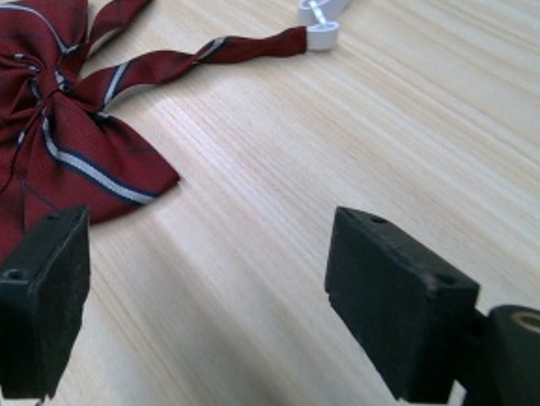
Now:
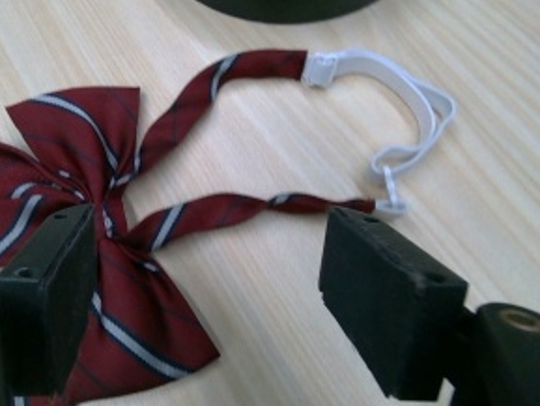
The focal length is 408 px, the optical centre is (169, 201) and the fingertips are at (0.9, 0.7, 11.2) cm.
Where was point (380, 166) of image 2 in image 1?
[306, 4]
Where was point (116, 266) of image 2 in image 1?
[70, 110]
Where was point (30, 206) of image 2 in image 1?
out of view
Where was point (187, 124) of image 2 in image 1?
[131, 11]
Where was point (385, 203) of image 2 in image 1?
[316, 26]
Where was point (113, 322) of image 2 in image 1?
[72, 155]
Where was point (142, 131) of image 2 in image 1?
[91, 22]
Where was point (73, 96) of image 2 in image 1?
[26, 2]
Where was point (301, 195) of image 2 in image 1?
[236, 37]
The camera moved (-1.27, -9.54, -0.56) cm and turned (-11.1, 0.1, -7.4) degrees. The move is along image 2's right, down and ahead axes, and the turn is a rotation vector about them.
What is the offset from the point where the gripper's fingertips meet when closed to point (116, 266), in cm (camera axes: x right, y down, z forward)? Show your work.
In image 1: (70, 110)
Lens distortion: small
Without the rotation = (70, 110) rotated by (11.1, -0.1, 7.4) degrees = (81, 9)
Parallax in y = 9 - 266 = -257 px
Pixels from centre = 9 - 201 = -192 px
Depth = (focal length * move down - pixels from centre * move ahead) / parallax = (408 * (-9.54) - (-192) * (-0.56)) / (-257) = (-3892.32 - 107.52) / (-257) = -3999.84 / (-257) = 15.6 cm
Right of the camera = (x - centre x) * depth / focal length = (116 - 169) * 15.6 / 408 = -2.0 cm
Down from the camera = (y - centre y) * depth / focal length = (266 - 201) * 15.6 / 408 = 2.5 cm
From the fingertips = (right, down, depth) - fingertips = (-2.0, 2.5, 15.6) - (0.9, 0.7, 11.2) = (-2.9, 1.8, 4.4) cm
Is that point where the fingertips would close? no
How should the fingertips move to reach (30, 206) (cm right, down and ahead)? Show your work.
In image 1: out of view, so can't triangulate
Estimated depth ~ 17.2 cm
Right of the camera = (x - centre x) * depth / focal length = (30 - 169) * 17.2 / 408 = -5.9 cm
Down from the camera = (y - centre y) * depth / focal length = (206 - 201) * 17.2 / 408 = 0.2 cm
From the fingertips = (right, down, depth) - fingertips = (-5.9, 0.2, 17.2) - (0.9, 0.7, 11.2) = (-6.8, -0.5, 6.0) cm
Is that point where the fingertips would close? no
